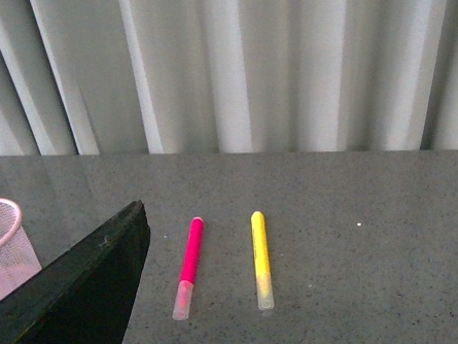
Question: Does the pink pen lie closer than 0.2 m to the tips of the claw? True or false?
Answer: false

